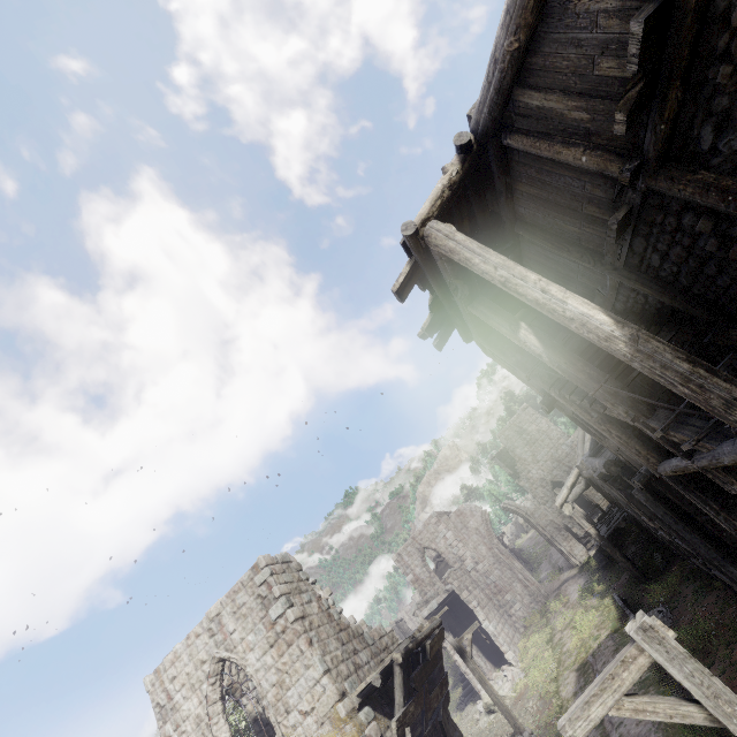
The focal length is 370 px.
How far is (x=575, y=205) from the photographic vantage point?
258 inches

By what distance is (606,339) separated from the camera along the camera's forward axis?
4617mm

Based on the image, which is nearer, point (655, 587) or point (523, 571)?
point (655, 587)

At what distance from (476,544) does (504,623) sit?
19.5 feet

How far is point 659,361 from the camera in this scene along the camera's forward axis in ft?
13.9

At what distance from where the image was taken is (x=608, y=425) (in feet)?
26.7

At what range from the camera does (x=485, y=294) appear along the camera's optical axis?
34.3ft

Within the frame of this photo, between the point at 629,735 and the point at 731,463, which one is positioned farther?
the point at 629,735

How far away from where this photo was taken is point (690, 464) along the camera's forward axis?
5.82 metres

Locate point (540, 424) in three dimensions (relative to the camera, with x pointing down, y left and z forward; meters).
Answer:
(4.99, -15.39, 32.94)

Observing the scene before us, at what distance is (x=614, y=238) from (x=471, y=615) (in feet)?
109

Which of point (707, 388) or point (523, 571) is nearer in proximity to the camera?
point (707, 388)

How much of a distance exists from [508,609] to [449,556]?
5672mm

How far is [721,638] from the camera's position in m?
11.0

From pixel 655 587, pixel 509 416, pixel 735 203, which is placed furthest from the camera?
pixel 509 416

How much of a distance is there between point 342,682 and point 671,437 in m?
11.5

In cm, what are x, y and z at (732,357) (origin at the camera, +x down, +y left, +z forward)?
(-16, -534, 539)

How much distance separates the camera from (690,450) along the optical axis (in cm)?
564

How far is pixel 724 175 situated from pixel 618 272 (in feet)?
9.15

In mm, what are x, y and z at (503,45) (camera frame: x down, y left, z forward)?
(-4205, -1761, 4797)

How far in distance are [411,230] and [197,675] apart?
15399mm

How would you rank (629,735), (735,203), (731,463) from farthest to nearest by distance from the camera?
1. (629,735)
2. (731,463)
3. (735,203)

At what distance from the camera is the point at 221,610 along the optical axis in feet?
42.2
